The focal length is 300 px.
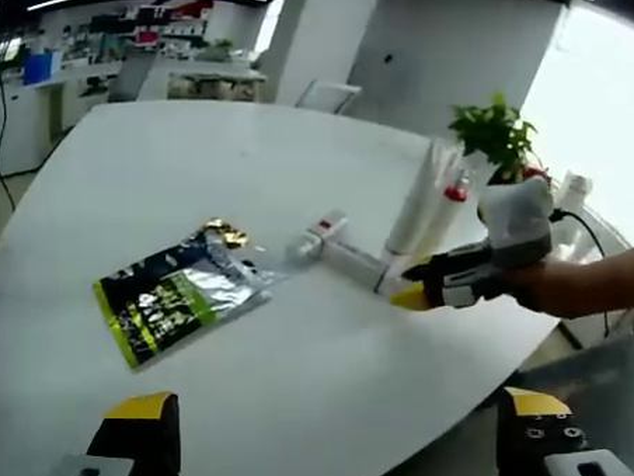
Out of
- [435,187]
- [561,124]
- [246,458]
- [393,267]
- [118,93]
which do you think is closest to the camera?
[246,458]

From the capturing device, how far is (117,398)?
0.541 ft

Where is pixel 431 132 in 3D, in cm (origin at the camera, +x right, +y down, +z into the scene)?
(110.1, -105.6, 264.0)

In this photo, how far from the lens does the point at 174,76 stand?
186.5 centimetres

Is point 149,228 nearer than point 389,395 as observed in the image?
No

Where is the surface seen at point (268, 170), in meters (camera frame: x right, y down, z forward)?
(-0.093, -0.130, 0.556)

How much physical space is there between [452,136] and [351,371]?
275.0cm

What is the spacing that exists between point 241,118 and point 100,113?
0.478 metres

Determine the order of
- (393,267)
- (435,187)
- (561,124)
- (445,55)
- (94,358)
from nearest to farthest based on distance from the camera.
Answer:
1. (94,358)
2. (435,187)
3. (393,267)
4. (561,124)
5. (445,55)

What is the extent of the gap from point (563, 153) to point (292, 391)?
2.531 meters

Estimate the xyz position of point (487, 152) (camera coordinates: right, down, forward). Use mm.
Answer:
(608, -325, 918)

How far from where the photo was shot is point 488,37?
1917 millimetres

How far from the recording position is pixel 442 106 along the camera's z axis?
2.475 metres

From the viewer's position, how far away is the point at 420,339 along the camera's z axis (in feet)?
0.986

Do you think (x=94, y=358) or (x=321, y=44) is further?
(x=321, y=44)

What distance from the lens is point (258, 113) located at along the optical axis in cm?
94.4

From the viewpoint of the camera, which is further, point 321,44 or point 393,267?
point 321,44

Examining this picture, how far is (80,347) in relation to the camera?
18.3 cm

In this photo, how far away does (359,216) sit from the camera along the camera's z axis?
0.494 m

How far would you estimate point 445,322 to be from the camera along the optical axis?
33.4 centimetres

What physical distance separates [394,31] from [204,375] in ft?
12.008

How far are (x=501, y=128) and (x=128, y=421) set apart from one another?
121.6cm

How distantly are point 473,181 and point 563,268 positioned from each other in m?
0.906
